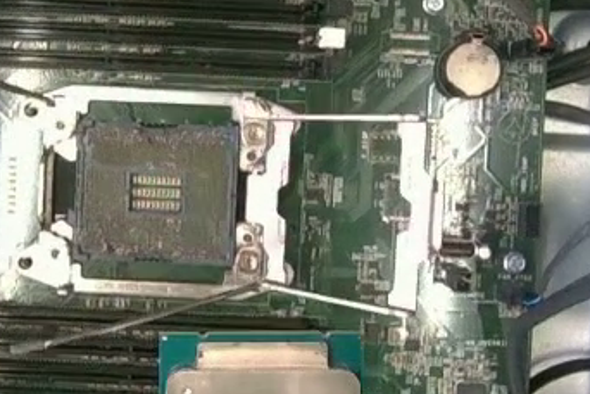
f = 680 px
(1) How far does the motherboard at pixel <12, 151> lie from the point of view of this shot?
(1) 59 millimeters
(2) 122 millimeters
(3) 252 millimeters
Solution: 3
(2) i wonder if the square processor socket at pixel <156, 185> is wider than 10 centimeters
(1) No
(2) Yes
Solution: 1
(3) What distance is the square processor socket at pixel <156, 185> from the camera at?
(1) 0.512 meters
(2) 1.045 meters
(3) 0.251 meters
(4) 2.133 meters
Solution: 3
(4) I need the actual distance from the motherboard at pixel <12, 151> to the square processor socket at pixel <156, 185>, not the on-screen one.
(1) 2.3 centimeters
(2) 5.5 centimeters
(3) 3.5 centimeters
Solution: 2
